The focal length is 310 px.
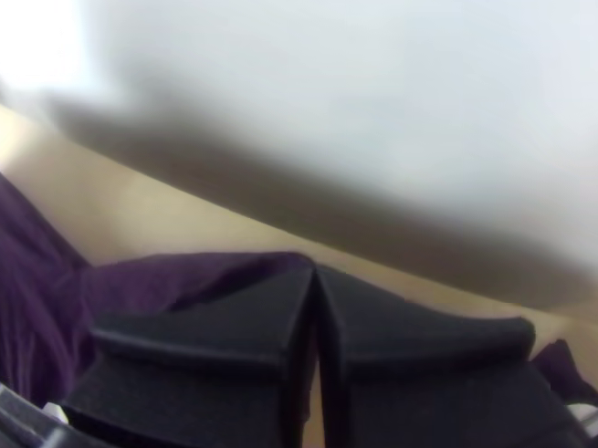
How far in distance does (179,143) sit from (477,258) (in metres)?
0.427

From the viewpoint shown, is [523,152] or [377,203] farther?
[377,203]

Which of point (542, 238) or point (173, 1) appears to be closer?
point (173, 1)

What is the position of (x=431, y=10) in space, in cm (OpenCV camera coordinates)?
(8.0, -13.0, 14.6)

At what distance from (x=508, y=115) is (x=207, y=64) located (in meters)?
0.267

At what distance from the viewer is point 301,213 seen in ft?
1.386

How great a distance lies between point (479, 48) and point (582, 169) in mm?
148

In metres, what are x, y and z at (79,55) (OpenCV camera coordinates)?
(-0.326, -0.232, 0.323)

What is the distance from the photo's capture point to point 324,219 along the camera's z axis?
1.355 ft

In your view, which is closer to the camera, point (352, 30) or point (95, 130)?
point (352, 30)

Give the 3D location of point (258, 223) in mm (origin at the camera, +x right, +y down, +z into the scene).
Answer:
(-35, -1, 275)

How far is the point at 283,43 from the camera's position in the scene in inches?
8.38

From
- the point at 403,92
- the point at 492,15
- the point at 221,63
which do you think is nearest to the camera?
the point at 492,15

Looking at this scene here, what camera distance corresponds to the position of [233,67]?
25.5cm

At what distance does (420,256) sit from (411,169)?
6.39 inches

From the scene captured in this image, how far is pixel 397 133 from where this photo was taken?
0.248 m

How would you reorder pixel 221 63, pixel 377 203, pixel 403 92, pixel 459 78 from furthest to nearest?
1. pixel 377 203
2. pixel 221 63
3. pixel 403 92
4. pixel 459 78

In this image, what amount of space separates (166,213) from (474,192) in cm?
29.4

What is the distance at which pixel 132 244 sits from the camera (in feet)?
0.875

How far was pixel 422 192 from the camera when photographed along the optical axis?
296 mm

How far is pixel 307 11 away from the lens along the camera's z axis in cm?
18.1

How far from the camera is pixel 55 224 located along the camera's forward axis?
276 mm

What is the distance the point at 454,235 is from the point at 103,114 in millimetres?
561
